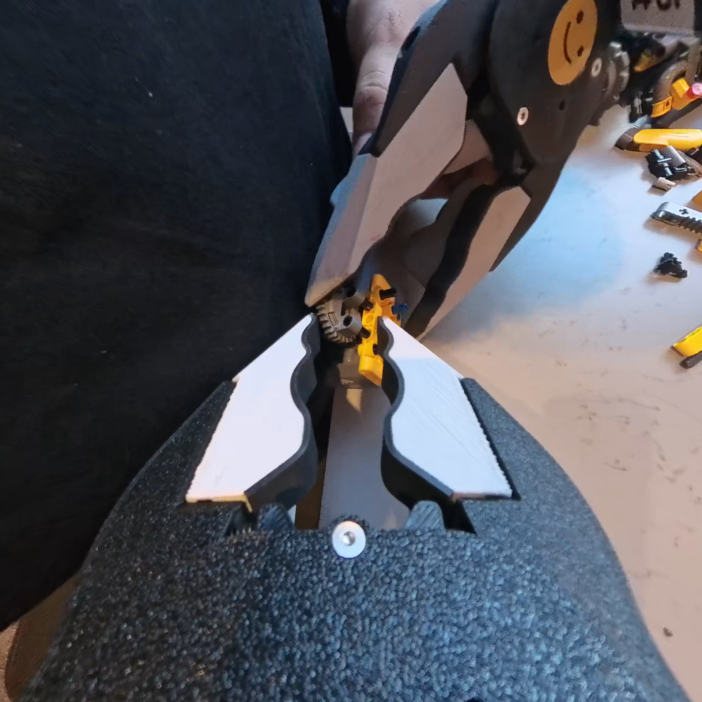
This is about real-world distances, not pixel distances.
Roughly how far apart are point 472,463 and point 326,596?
0.138 feet

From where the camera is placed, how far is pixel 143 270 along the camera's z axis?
9.1 centimetres

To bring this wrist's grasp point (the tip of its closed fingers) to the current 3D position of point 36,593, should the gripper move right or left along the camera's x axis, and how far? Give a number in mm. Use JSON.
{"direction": "left", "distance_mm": 93}

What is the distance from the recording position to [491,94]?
0.379 ft

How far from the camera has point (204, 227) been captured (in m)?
0.105

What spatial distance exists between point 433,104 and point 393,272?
0.112m

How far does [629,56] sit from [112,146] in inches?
12.47

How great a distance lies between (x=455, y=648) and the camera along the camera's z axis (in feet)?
0.132

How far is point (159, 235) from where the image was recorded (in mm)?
94

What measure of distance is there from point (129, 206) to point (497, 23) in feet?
0.445

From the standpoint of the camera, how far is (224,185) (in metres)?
0.110

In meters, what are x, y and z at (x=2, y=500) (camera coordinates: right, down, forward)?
(-0.081, 0.035, 0.068)

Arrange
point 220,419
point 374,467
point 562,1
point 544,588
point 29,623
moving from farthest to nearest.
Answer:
1. point 29,623
2. point 374,467
3. point 562,1
4. point 220,419
5. point 544,588

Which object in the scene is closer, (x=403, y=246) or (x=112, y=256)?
(x=112, y=256)

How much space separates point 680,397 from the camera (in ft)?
0.531

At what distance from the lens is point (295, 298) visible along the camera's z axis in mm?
145

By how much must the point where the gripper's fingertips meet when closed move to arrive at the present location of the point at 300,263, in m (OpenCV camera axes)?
(-0.027, -0.034, 0.008)

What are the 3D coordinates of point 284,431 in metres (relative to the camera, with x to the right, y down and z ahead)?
(-0.017, 0.021, 0.077)

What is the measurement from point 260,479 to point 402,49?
14.8 centimetres

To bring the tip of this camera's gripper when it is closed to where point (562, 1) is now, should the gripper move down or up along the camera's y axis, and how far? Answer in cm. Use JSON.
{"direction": "up", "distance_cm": 11.3}

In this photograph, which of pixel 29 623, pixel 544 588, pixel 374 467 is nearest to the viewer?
pixel 544 588

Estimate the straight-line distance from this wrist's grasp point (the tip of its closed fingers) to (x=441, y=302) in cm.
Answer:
5.0

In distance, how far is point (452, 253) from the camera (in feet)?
0.510

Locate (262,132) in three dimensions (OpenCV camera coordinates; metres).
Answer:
(-0.037, -0.090, 0.122)

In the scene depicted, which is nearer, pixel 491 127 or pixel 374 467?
pixel 491 127

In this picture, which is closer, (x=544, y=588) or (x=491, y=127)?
(x=544, y=588)

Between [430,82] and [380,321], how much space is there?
8.8cm
